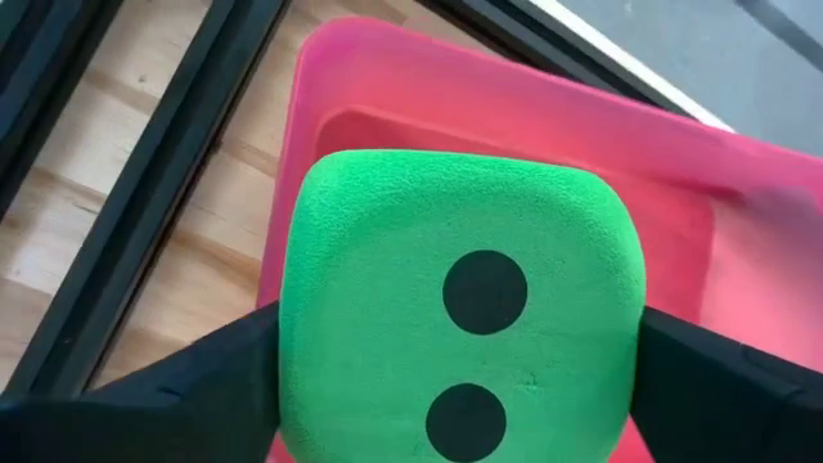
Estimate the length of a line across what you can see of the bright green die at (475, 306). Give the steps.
Real size ≈ 7.4 cm
Opposite edges: (280, 306), (642, 306)
Size in pixels = 642 - 280 = 362 px
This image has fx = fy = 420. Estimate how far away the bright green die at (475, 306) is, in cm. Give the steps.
Depth = focal length * real size / size in pixels = 420 * 7.4 / 362 = 8.6 cm
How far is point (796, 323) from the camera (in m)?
0.207
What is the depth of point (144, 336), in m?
0.173
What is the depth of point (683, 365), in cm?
7.5
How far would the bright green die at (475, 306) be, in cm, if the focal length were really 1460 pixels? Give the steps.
Depth = focal length * real size / size in pixels = 1460 * 7.4 / 362 = 29.8 cm
